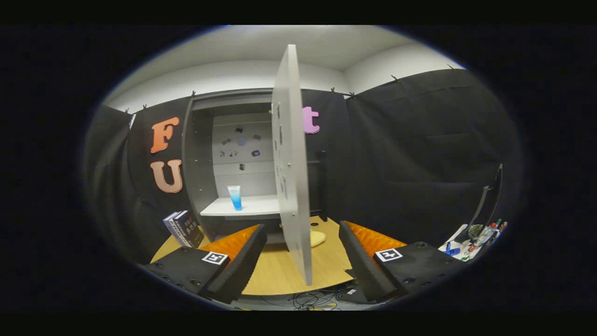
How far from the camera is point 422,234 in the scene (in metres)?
0.730

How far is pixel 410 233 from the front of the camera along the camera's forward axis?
813 millimetres

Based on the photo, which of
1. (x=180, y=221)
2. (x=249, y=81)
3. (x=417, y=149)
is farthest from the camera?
(x=249, y=81)

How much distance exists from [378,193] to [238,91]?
45.76 inches

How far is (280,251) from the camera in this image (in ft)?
2.169

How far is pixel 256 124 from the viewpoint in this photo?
0.812 meters

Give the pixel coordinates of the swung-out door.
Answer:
(291,158)

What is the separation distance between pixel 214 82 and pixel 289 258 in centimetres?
167.1

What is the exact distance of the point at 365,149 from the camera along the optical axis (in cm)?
113.9

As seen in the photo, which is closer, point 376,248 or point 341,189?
point 376,248

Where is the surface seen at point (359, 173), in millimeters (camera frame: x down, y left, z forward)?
(-3, -475, 1202)

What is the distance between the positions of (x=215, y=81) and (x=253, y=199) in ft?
4.245

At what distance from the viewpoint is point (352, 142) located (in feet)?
3.915

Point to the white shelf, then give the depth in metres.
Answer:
(252, 205), 0.675 metres

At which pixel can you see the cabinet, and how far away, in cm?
(198,154), 57.8 cm

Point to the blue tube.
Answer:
(234, 197)

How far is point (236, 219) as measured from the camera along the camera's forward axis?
87.4cm

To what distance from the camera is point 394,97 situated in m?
0.801

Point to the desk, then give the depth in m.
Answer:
[280, 270], 0.510 m

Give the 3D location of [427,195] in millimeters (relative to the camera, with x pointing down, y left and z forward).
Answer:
(159, -801, 726)

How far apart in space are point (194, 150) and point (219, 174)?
0.278 metres
